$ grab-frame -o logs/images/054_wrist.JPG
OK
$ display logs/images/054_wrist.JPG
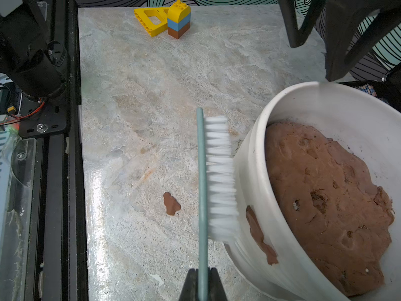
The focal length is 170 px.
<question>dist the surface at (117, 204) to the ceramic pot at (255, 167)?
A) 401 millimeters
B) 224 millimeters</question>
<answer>B) 224 millimeters</answer>
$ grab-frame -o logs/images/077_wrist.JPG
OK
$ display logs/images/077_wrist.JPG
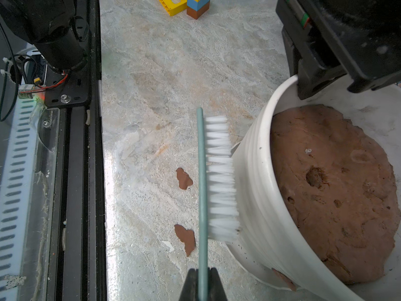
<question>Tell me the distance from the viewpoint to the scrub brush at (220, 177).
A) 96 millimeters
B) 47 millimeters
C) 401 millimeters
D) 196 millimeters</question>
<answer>A) 96 millimeters</answer>
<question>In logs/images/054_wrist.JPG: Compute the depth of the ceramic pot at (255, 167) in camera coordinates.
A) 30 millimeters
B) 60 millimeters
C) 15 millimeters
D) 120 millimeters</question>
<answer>D) 120 millimeters</answer>
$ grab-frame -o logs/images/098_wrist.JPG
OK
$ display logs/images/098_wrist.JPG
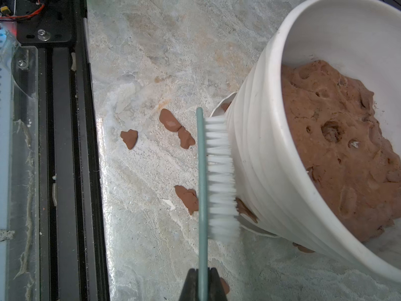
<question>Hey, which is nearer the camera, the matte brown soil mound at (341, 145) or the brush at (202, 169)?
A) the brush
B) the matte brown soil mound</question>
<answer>A) the brush</answer>
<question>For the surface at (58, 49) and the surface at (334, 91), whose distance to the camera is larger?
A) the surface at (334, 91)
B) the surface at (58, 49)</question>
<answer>B) the surface at (58, 49)</answer>
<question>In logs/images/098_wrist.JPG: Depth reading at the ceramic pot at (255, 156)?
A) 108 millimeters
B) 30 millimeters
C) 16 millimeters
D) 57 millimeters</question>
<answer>A) 108 millimeters</answer>
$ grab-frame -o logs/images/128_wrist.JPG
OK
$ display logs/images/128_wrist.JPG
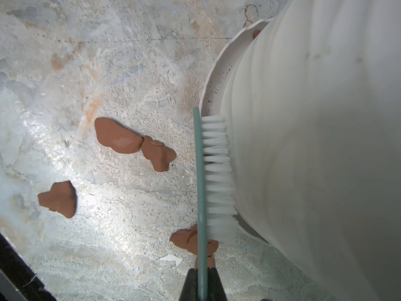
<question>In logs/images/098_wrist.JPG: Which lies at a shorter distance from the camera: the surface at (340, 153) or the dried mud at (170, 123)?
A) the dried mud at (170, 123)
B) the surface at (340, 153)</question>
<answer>B) the surface at (340, 153)</answer>
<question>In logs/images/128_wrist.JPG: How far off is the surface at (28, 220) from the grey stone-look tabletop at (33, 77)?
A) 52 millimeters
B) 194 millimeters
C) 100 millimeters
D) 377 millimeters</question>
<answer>C) 100 millimeters</answer>
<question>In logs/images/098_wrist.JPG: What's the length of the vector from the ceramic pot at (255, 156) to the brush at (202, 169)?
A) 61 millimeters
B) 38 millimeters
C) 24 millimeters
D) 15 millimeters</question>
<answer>B) 38 millimeters</answer>
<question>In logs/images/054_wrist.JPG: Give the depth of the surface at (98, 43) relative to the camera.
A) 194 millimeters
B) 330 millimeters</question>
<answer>B) 330 millimeters</answer>
